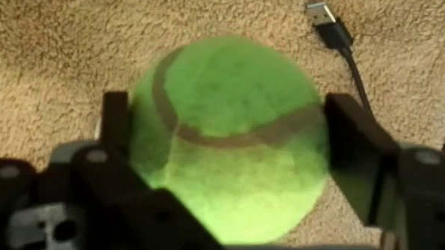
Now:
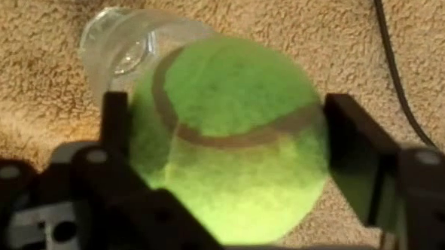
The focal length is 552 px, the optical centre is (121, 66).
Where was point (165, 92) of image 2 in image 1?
moved
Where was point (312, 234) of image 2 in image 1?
out of view
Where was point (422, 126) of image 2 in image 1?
hidden
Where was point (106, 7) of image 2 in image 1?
hidden
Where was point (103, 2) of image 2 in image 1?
hidden
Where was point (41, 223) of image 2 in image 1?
on the gripper
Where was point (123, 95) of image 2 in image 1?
on the gripper
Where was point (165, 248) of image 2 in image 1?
on the gripper
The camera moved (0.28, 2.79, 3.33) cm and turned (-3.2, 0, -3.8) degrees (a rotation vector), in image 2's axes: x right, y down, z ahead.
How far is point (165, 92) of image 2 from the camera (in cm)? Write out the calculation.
Match in image 1: it moved, so can't triangulate
Estimated depth: about 14.7 cm
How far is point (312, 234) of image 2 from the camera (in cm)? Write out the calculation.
Match in image 1: out of view, so can't triangulate
Estimated depth: about 31.9 cm
